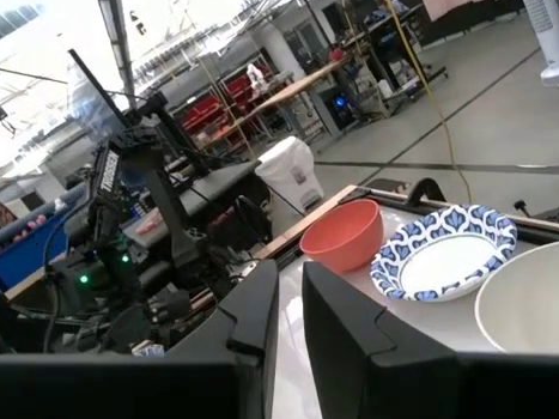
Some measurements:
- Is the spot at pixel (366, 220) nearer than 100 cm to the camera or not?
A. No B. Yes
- B
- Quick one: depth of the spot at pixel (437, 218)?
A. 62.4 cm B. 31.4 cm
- A
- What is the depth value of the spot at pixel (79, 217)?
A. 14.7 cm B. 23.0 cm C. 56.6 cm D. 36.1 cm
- C
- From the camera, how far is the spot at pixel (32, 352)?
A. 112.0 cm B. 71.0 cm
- B
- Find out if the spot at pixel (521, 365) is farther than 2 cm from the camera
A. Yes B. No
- A
